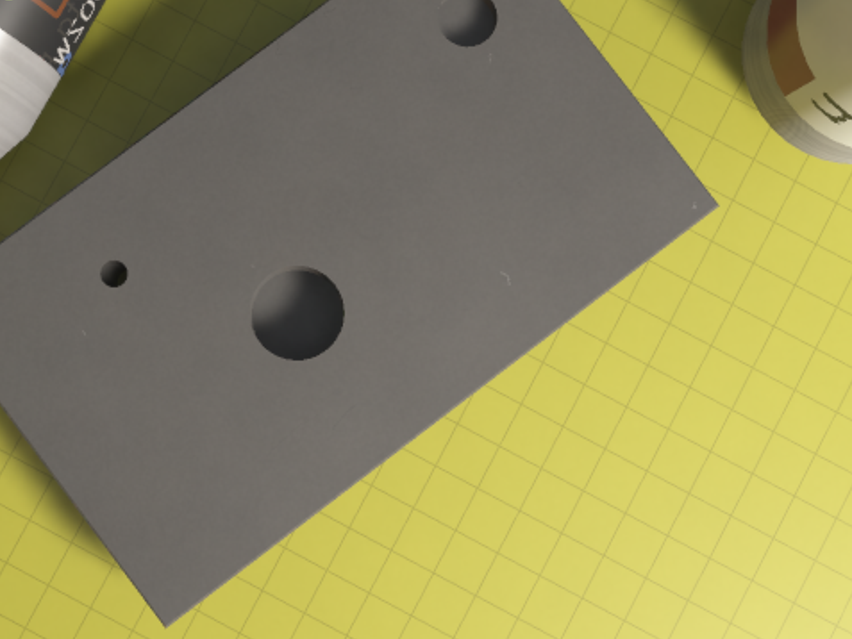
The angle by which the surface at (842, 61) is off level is 90°.
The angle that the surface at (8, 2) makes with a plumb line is 55°.
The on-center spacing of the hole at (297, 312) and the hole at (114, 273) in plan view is 3.5 centimeters.
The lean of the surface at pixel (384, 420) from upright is 90°.
